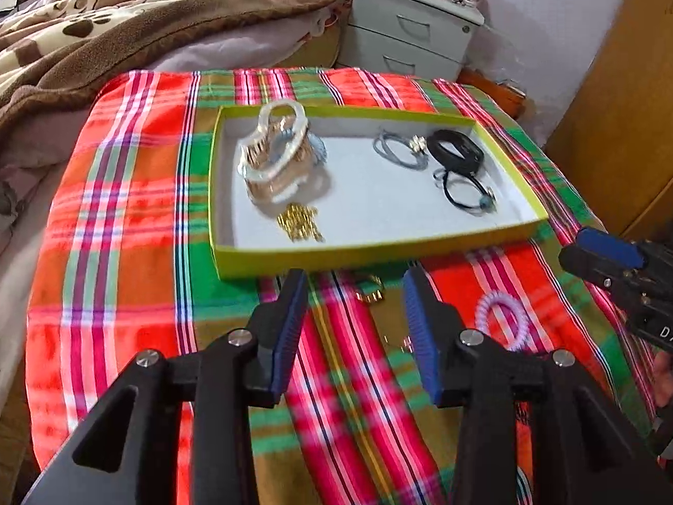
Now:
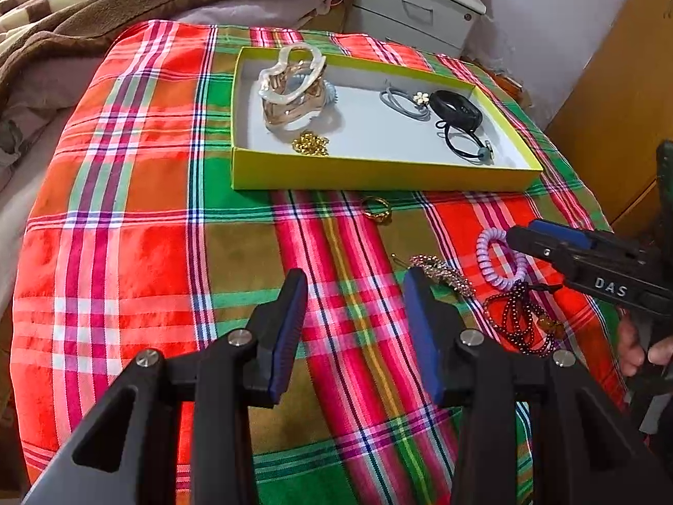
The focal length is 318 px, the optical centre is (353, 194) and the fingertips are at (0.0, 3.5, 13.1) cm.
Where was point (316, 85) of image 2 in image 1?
[300, 151]
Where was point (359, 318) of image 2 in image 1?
[351, 407]
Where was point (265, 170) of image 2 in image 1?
[249, 260]
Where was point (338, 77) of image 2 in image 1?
[328, 127]
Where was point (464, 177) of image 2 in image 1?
[464, 241]
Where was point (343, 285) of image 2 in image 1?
[335, 375]
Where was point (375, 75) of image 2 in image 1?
[367, 122]
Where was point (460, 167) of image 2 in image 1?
[460, 235]
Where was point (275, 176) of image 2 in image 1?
[262, 264]
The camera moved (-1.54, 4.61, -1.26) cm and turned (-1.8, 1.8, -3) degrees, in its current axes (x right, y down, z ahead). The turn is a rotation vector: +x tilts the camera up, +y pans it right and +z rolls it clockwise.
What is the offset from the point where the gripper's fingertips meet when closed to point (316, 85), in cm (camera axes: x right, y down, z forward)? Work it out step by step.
Same point in image 1: (300, 151)
Lens distortion: too large to triangulate
Depth ≈ 24.6 cm
Right of the camera ≈ -3.0 cm
Down from the camera ≈ -8.8 cm
Offset = (right, down, depth) − fingertips = (-3.0, -8.8, 24.6) − (0.0, 3.5, 13.1) = (-3.0, -12.3, 11.5) cm
Between the fingers? no
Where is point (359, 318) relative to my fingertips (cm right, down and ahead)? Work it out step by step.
Same point in image 1: (351, 407)
Lens distortion: too large to triangulate
Depth ≈ 16.4 cm
Right of the camera ≈ 0.3 cm
Down from the camera ≈ 6.7 cm
Offset = (right, down, depth) − fingertips = (0.3, 6.7, 16.4) − (0.0, 3.5, 13.1) = (0.3, 3.2, 3.3) cm
Between the fingers? no
